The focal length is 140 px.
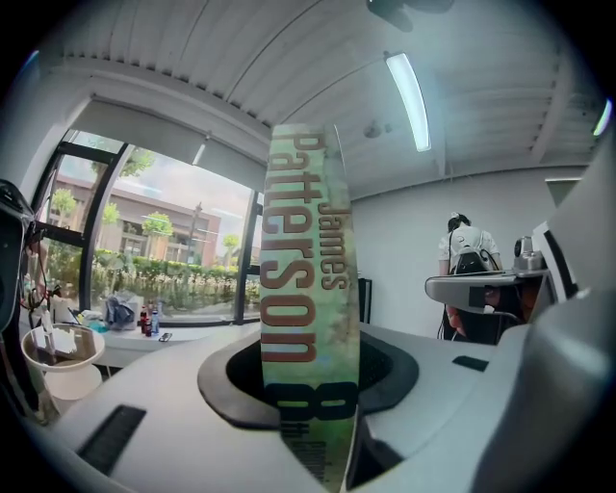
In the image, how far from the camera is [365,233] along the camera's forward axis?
278.8 cm

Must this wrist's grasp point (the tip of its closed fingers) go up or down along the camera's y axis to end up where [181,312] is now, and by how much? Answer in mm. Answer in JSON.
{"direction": "down", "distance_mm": 634}

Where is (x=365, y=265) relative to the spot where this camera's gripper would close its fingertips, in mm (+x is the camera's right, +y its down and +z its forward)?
(1091, 293, 2557)

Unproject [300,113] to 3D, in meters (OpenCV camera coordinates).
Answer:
(-0.085, -1.647, 1.416)

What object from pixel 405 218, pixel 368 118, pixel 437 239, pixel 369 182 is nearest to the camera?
pixel 368 118

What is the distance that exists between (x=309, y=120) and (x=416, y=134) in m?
1.28

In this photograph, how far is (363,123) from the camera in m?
1.46

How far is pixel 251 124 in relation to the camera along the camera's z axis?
146.3cm

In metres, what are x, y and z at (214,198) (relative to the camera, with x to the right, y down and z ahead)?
(-1.108, -0.574, 1.513)

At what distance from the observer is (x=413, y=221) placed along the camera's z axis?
2206 mm

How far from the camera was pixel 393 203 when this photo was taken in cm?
249.9

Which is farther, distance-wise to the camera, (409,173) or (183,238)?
(409,173)

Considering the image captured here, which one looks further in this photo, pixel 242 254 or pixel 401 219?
pixel 401 219

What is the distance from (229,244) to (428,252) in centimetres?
292.4

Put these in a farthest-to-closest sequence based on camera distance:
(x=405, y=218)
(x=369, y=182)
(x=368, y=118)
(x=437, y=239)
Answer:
(x=369, y=182) > (x=405, y=218) > (x=437, y=239) > (x=368, y=118)

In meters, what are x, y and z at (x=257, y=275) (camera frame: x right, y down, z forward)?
(-0.667, 0.382, 1.864)

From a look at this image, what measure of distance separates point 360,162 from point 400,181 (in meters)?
0.88

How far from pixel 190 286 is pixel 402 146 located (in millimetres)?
3267

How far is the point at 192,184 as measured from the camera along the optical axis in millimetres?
1318

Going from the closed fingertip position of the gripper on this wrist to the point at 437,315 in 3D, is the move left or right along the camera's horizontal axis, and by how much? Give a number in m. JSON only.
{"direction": "right", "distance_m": 1.989}

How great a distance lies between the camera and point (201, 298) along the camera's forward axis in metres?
1.35

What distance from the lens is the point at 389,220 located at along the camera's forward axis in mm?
2504

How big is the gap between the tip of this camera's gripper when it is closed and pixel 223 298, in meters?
1.83

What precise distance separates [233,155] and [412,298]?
3374 mm

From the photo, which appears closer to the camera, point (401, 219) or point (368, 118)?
point (368, 118)

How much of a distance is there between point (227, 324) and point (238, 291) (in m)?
0.42

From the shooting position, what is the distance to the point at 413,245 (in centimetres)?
215.7
